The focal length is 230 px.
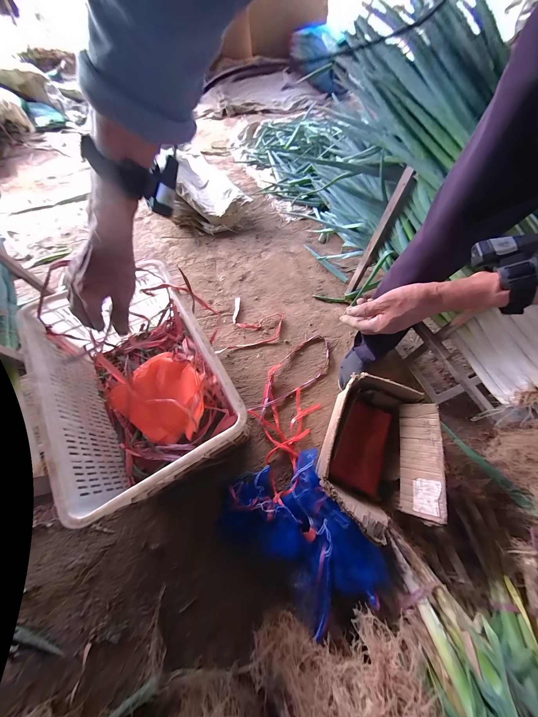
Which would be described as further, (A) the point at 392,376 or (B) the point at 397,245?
(A) the point at 392,376

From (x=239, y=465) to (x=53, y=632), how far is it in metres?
0.58

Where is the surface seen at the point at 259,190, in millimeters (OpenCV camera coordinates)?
(-59, -1000, 1384)

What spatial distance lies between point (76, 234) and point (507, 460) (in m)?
2.03

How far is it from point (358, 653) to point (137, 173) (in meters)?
0.85

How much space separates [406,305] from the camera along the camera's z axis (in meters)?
0.35

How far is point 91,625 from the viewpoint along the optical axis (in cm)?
58.4

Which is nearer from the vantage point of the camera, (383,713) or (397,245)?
(383,713)

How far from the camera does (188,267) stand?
1.09m

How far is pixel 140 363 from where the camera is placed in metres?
0.79

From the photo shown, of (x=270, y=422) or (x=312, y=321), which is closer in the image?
(x=270, y=422)

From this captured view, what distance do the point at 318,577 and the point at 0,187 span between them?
244.0 cm

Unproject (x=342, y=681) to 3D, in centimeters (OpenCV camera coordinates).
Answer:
(13.2, 57.8, 41.8)

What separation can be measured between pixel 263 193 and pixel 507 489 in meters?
1.69

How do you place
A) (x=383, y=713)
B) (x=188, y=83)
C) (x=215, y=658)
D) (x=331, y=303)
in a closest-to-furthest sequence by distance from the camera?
(x=188, y=83), (x=383, y=713), (x=215, y=658), (x=331, y=303)

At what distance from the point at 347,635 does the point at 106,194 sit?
0.94 meters

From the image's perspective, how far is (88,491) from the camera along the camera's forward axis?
18.58 inches

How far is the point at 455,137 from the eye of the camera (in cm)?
47.8

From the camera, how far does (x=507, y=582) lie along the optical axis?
0.57 meters

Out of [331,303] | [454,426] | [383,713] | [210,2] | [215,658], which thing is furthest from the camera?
[331,303]

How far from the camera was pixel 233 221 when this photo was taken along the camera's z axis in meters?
1.20

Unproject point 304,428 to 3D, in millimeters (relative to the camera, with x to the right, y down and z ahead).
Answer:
(121, 241, 799)

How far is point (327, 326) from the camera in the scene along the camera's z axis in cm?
96.6
